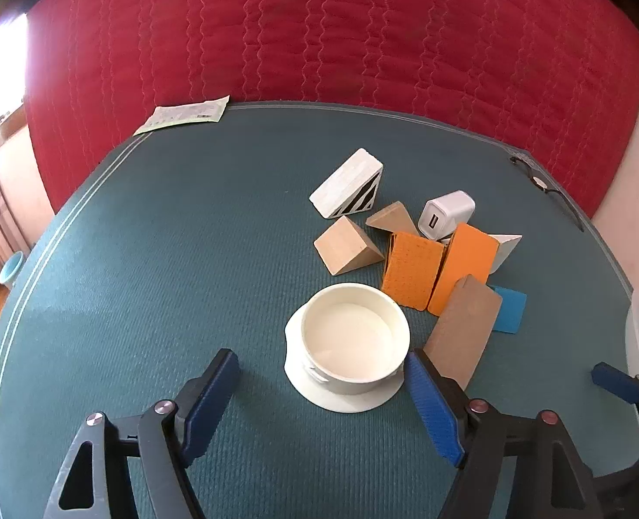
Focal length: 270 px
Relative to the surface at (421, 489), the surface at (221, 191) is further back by 5 in.
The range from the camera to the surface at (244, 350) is 5 in.
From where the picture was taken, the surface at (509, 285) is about 7 in away.
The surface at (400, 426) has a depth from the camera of 4 in.
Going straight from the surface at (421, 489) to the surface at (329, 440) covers 2 in.
